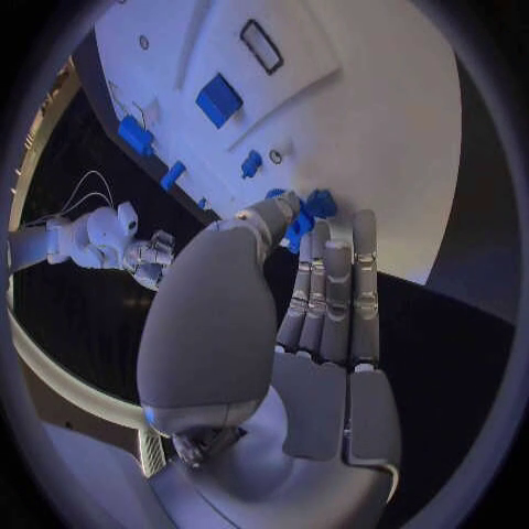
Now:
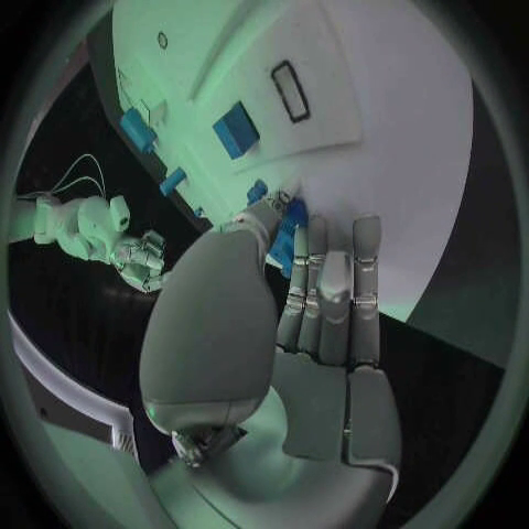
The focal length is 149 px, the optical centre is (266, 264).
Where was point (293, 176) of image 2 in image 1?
[283, 135]
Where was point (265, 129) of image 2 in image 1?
[246, 92]
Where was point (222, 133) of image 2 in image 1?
[205, 106]
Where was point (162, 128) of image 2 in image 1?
[157, 126]
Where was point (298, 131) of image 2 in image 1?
[275, 81]
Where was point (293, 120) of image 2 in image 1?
[269, 72]
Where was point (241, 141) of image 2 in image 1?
[225, 109]
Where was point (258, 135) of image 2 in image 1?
[241, 100]
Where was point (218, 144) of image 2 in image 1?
[209, 125]
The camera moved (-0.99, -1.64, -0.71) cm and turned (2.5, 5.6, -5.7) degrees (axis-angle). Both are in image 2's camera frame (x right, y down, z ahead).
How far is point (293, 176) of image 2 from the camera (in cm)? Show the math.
Match in image 1: (283, 135)
Lens distortion: too large to triangulate
Depth by eye: about 10.2 cm
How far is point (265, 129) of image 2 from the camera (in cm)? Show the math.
Match in image 1: (246, 92)
Lens distortion: too large to triangulate
Depth by eye: about 7.6 cm
